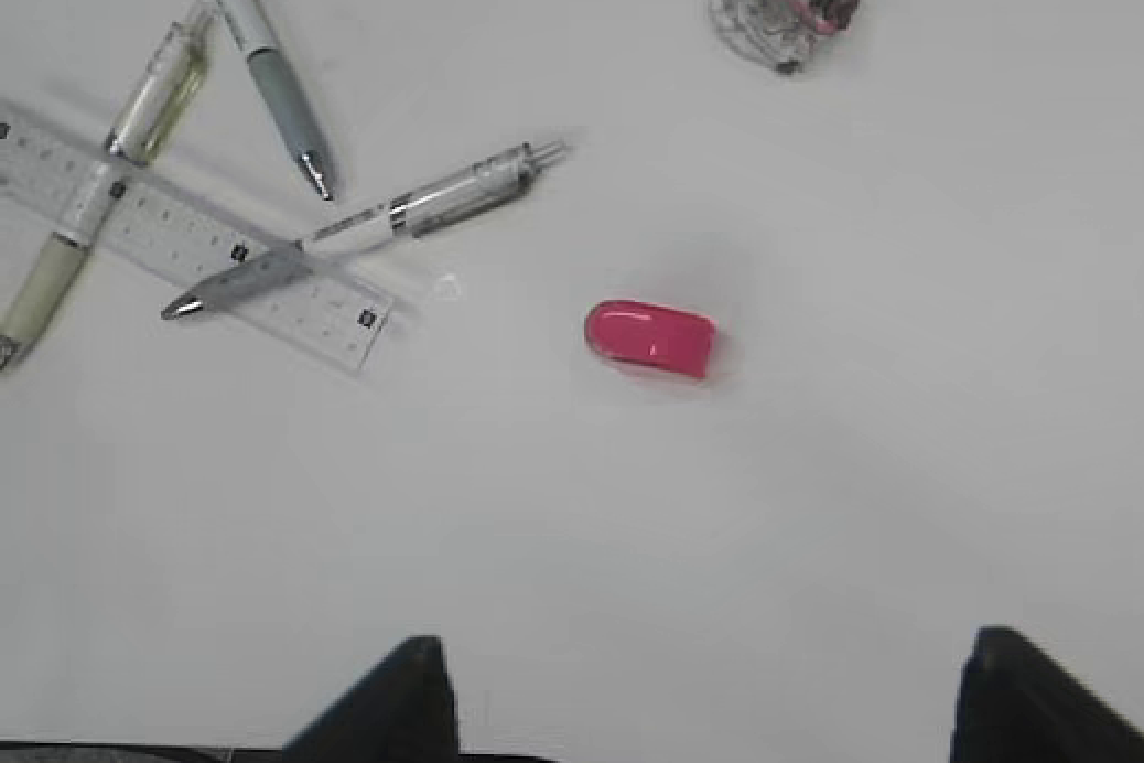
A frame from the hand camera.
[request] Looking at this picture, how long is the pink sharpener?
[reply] 1.6 inches
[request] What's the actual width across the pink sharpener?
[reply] 0.8 inches
